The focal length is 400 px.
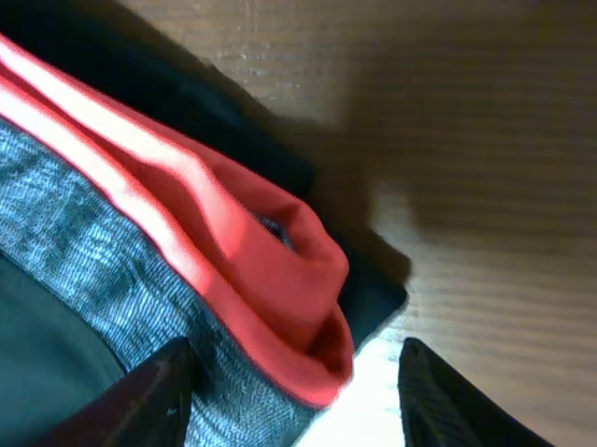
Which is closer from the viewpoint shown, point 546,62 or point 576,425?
point 546,62

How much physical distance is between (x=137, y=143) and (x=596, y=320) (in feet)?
0.464

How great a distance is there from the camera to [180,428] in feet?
0.291

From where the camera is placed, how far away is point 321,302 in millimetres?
99

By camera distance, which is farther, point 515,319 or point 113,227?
point 515,319

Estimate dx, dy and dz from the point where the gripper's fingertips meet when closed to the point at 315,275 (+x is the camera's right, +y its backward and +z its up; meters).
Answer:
(0.005, -0.004, 0.022)

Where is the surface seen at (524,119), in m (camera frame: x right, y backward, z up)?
(0.063, -0.112, 0.029)

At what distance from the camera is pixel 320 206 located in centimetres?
12.8

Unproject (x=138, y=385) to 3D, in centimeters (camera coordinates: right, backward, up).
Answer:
(-2.8, -7.1, -2.9)

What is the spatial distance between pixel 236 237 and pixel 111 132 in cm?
4.2

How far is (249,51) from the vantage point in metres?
0.121

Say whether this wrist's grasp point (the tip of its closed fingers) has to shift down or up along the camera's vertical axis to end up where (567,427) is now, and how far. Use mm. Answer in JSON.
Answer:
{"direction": "down", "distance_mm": 33}

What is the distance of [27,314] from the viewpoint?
12.2 cm

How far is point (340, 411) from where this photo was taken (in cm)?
14.5

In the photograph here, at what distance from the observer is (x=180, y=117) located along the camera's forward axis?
12.2cm

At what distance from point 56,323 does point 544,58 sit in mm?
158

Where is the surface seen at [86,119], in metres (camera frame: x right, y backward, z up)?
(-0.054, -0.101, 0.026)

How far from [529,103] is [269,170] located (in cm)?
7.6

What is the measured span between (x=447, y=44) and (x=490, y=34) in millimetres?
11

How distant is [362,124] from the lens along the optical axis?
0.394 ft

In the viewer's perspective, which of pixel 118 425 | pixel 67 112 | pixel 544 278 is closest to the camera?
pixel 118 425

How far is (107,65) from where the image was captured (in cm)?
12.2

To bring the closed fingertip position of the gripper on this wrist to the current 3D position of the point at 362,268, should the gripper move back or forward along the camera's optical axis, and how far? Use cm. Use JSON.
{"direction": "forward", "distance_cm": 3.1}

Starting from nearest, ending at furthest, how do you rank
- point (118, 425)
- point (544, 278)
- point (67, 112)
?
point (118, 425) → point (67, 112) → point (544, 278)

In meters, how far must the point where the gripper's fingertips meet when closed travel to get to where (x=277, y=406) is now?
0.009

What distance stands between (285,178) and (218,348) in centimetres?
5.5
